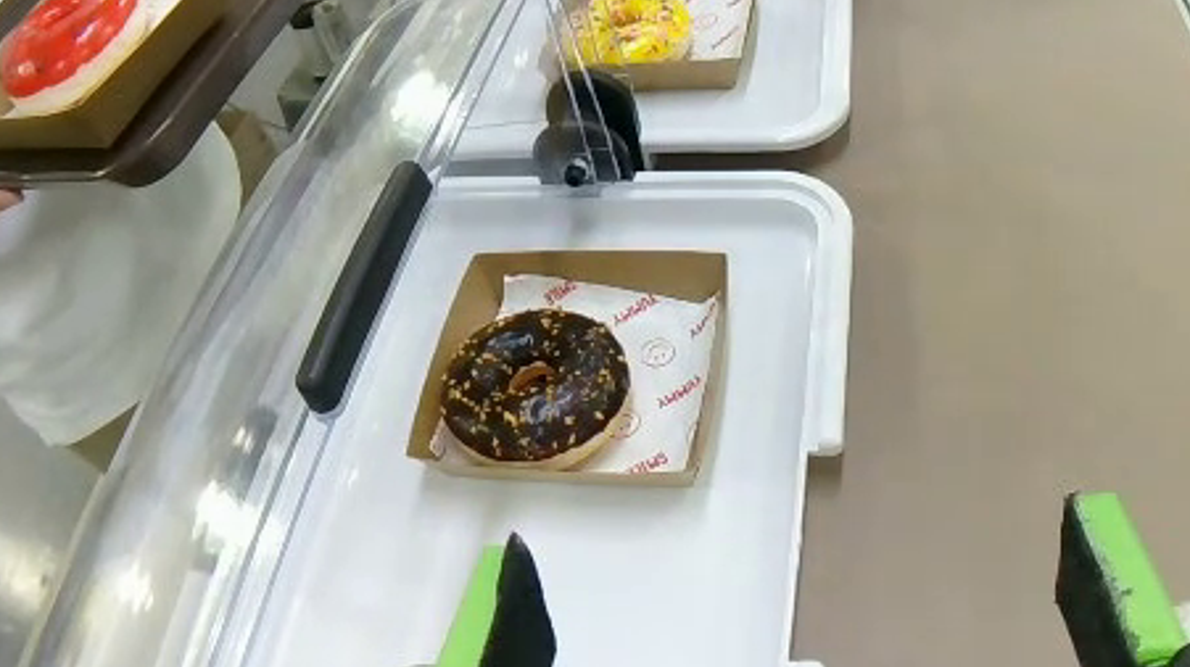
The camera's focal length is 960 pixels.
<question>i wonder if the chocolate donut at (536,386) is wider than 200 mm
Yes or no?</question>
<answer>no</answer>
